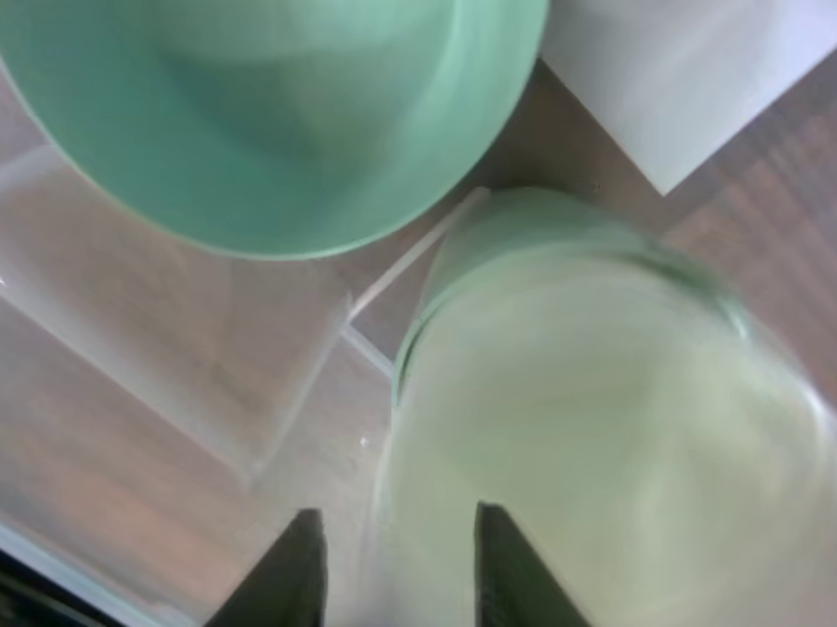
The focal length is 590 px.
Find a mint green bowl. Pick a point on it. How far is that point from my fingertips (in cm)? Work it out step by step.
Where the fingertips would meet: at (384, 540), depth ≈ 9.5 cm
Mint green bowl: at (276, 120), depth ≈ 17.2 cm
Ahead = object depth − fingertip depth = 17.2 − 9.5 = 7.7 cm
Right of the fingertips ≈ -3.2 cm
Down from the fingertips ≈ -9.4 cm
Straight-line distance = √(ahead² + right² + down²) = √(7.7² + (-3.2)² + (-9.4)²) = 12.6 cm
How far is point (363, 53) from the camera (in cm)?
16.5
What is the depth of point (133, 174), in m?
0.144
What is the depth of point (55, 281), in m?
0.229
